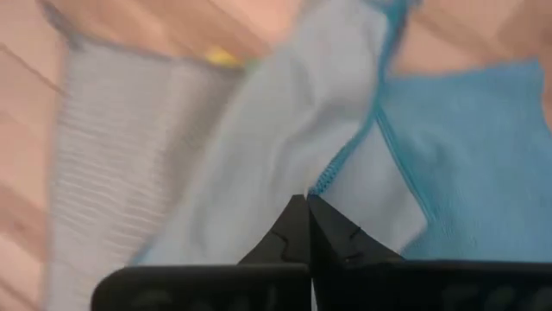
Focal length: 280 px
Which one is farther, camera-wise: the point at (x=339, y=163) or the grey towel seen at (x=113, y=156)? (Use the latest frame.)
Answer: the grey towel seen at (x=113, y=156)
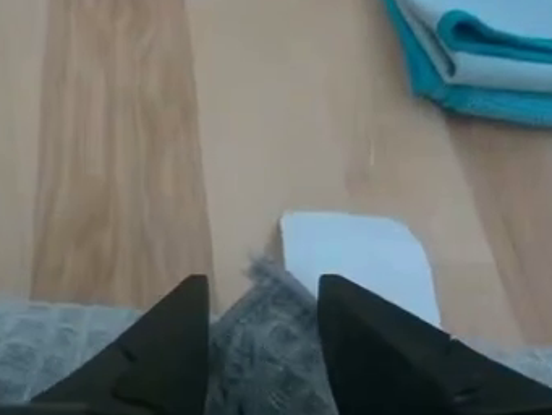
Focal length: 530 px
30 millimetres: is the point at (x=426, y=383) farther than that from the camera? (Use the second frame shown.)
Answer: yes
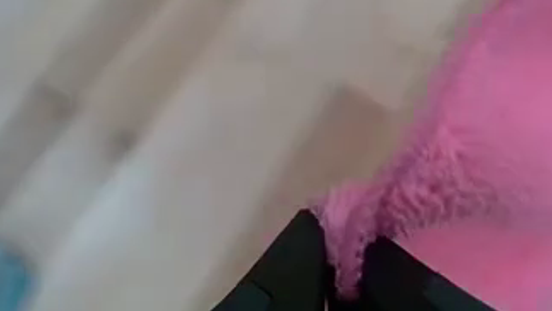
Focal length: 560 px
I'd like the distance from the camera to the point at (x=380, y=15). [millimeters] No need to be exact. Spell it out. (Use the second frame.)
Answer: two hundred eight millimetres
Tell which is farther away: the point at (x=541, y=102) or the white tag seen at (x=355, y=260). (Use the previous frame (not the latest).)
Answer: the point at (x=541, y=102)
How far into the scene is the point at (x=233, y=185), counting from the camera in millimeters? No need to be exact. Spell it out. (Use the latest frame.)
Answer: three hundred sixty-five millimetres
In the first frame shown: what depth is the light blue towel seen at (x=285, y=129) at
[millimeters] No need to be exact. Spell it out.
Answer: one hundred eighty-three millimetres
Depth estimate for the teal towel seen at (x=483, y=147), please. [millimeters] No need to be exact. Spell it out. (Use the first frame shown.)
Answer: one hundred ninety millimetres
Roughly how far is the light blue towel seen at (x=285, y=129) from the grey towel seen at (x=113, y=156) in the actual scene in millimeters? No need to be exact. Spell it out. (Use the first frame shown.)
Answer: one hundred thirty-eight millimetres
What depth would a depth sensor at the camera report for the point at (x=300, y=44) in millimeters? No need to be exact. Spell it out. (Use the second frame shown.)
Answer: one hundred eighty-eight millimetres
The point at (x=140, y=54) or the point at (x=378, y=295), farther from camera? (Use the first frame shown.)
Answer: the point at (x=140, y=54)
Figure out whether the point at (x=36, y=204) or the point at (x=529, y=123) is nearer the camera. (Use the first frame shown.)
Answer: the point at (x=529, y=123)
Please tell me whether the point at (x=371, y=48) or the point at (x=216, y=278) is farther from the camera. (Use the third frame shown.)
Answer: the point at (x=371, y=48)
